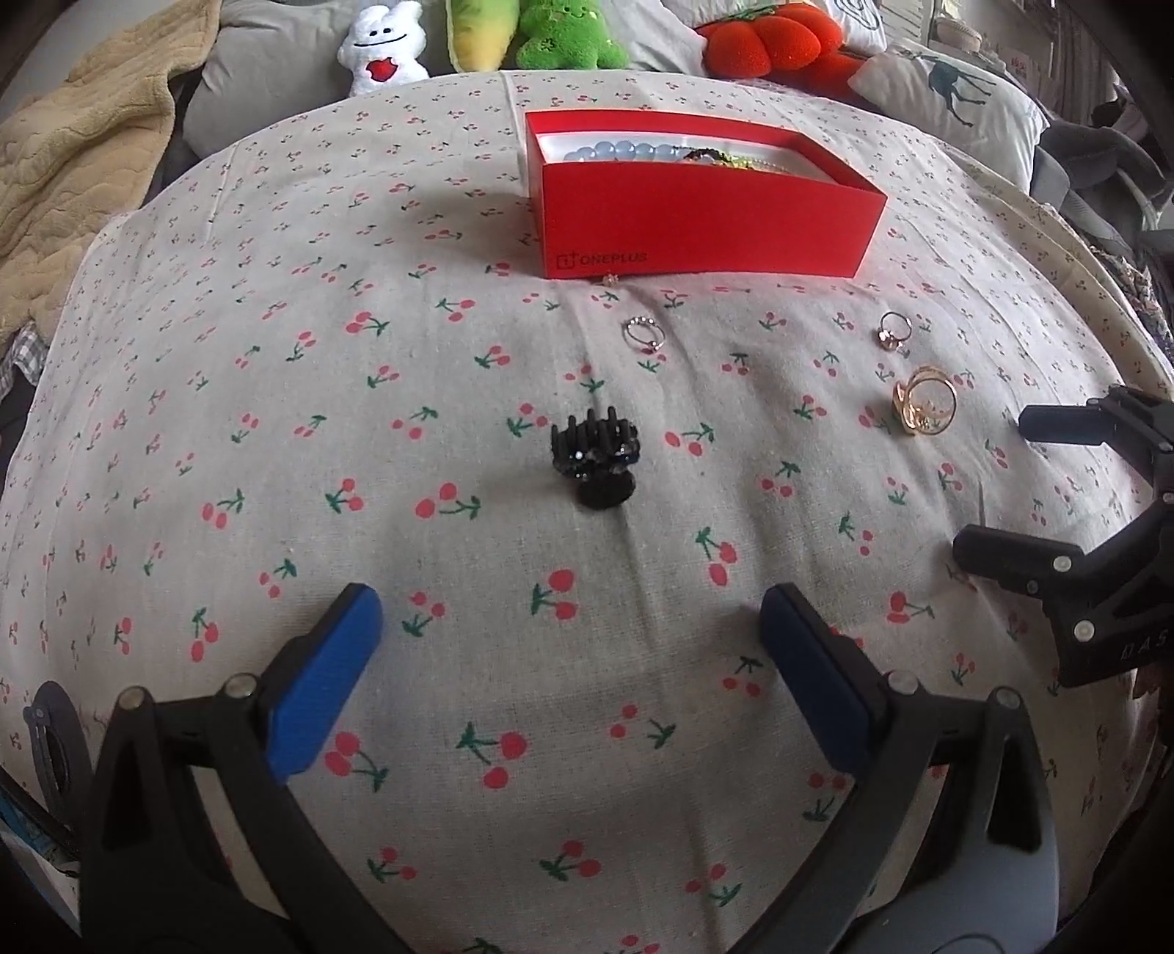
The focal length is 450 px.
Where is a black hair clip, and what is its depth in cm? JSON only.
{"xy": [596, 452], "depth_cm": 11.7}
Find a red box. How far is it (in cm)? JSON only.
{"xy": [605, 216], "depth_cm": 16.8}
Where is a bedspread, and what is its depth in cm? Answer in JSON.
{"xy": [307, 379], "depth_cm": 14.9}
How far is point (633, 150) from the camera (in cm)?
19.0
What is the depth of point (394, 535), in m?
0.118
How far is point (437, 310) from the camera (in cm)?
16.7
